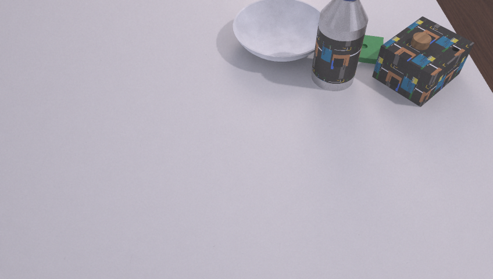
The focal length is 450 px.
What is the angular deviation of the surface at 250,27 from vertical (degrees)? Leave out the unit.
52

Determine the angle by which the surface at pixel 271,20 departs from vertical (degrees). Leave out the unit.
55

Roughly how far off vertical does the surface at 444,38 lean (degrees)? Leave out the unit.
90

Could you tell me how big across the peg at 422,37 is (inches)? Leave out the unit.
1

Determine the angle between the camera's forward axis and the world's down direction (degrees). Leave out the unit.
39

